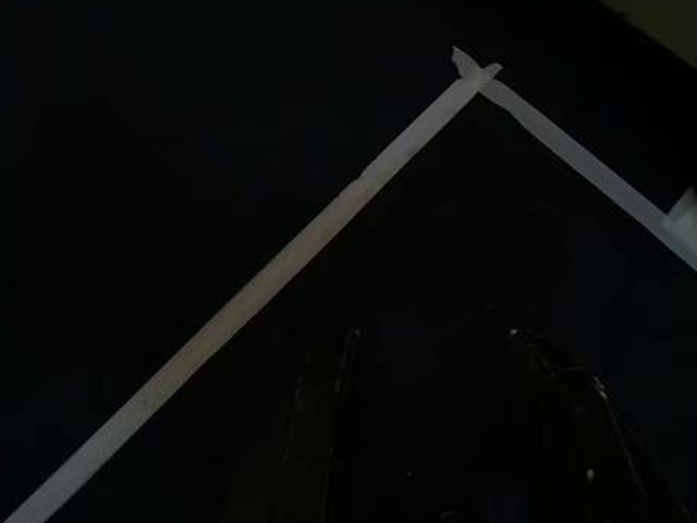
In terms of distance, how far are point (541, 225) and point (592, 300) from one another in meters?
0.077

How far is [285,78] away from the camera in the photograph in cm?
59.1

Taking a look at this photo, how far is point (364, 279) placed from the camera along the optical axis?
536mm

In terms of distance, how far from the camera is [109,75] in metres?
0.606

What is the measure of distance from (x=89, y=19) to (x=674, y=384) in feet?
2.084

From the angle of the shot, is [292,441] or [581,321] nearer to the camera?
[292,441]

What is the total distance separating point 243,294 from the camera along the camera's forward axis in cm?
54.0

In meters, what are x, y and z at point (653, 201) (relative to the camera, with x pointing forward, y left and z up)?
(0.535, -0.270, 0.053)

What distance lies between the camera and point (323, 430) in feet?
0.251

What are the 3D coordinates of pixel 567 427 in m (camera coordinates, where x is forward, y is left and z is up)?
(0.079, -0.029, -0.022)

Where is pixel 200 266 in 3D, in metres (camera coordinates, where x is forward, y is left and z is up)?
(0.550, 0.128, -0.005)

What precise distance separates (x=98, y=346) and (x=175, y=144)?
7.57 inches

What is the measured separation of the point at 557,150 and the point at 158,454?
1.410 feet

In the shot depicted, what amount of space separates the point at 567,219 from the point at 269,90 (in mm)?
297

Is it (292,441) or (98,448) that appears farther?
(98,448)

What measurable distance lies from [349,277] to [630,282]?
24.1 cm

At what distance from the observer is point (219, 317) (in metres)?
0.536

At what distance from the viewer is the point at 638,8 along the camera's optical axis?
575 mm

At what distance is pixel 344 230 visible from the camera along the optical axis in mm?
549

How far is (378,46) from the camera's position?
0.592 meters
